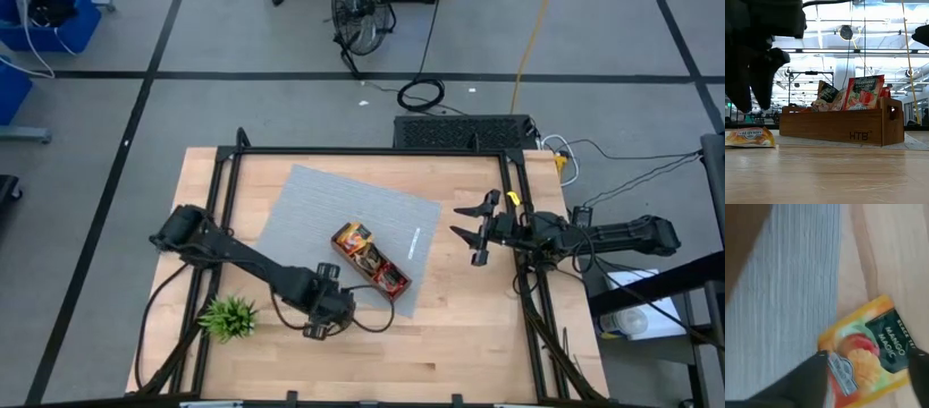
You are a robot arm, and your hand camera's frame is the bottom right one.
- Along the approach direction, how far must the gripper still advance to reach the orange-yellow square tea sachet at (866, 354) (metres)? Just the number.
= 0.021
